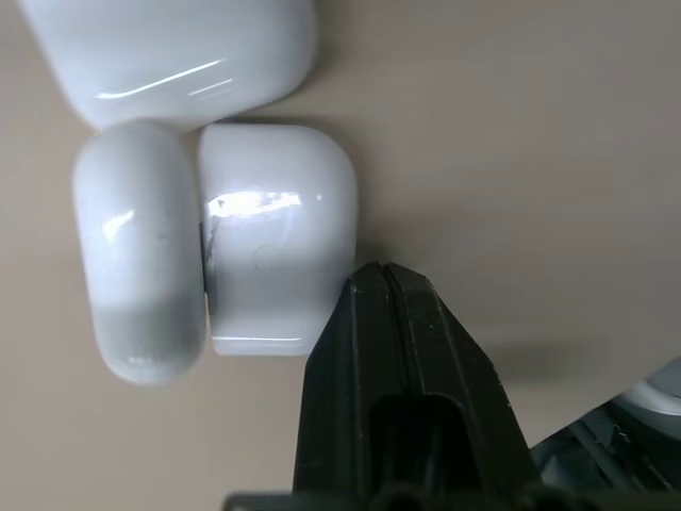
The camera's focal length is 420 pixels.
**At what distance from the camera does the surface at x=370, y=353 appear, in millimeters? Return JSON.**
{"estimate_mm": 64}

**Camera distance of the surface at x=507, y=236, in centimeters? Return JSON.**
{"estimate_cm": 10.2}

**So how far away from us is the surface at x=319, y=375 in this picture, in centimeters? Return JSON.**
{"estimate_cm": 6.5}

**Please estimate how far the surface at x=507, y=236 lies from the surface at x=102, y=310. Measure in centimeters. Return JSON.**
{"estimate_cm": 8.9}

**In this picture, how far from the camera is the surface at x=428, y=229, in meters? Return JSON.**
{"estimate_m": 0.099}

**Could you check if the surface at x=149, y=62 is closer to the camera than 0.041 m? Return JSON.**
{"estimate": false}

